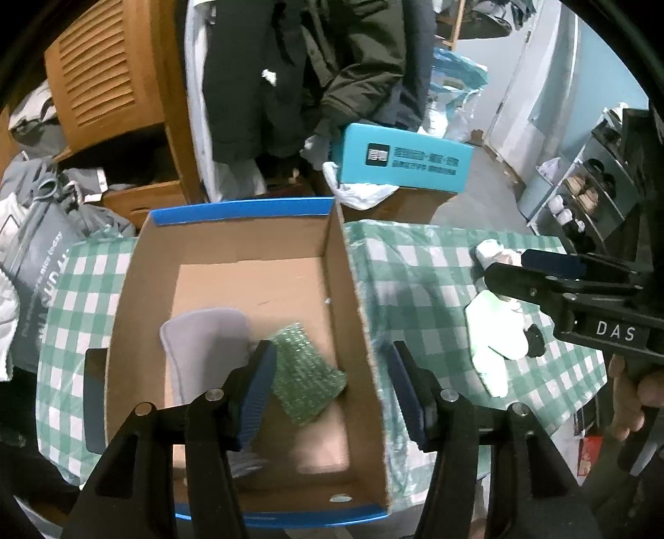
Question: Give the range difference of point (356, 105) relative to point (283, 472). (in inches)
Answer: 7.7 in more distance.

Question: From where the camera stands, is point (223, 228) or point (441, 303) closer?
Answer: Looks like point (223, 228).

Question: How far from the camera would you say point (322, 406) is? (in inches)
Answer: Point (322, 406) sits about 9.6 in away.

Question: Please tell me the depth of point (347, 71) as seen from the camera. (in inches)
Answer: About 15.5 in.

Question: Work out how far point (496, 99) is from the camera's viewpoint. (in inches)
Answer: About 45.9 in from the camera.

Question: How far from point (496, 99) is point (356, 105)? (in inches)
Answer: About 64.9 in apart.

